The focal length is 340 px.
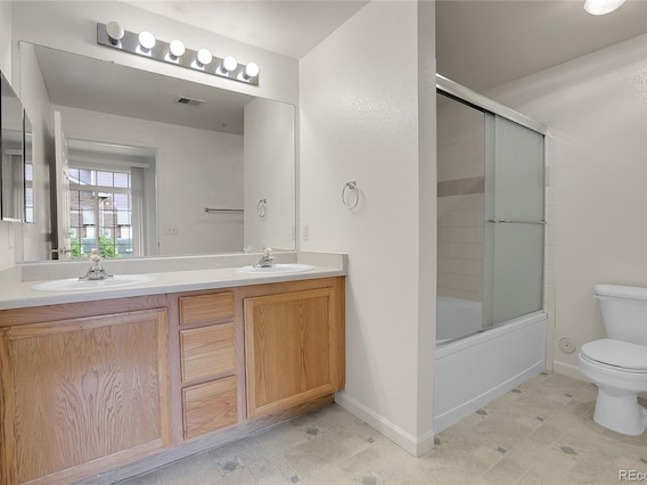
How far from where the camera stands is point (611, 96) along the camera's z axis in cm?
223

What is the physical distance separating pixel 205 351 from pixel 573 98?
2.94m

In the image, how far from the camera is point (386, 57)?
1735 mm

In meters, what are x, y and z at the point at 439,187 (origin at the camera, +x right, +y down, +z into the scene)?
(1.11, -0.53, 3.20)

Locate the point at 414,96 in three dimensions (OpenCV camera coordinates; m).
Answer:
(0.43, -0.70, 1.60)

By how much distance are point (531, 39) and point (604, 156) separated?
0.93 m

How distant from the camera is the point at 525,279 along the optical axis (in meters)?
2.45

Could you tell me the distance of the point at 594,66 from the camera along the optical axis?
2.30m

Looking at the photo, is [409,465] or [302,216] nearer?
[409,465]

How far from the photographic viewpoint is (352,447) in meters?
1.68

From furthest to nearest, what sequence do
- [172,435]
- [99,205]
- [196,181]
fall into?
[196,181] → [99,205] → [172,435]

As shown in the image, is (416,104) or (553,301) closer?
(416,104)

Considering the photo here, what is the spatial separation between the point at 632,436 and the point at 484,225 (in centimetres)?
135

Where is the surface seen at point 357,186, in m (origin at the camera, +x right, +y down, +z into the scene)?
(0.19, -0.32, 1.93)

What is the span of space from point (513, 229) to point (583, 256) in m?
0.57

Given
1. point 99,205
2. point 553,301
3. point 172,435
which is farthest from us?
point 553,301

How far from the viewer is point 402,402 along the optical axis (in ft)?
5.52

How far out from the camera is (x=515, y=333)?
2268mm

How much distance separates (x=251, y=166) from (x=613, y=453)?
2518 mm

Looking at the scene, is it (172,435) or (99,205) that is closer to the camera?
(172,435)

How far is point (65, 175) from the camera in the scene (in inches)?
68.5

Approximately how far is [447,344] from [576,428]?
32.4 inches

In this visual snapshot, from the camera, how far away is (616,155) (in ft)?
7.25
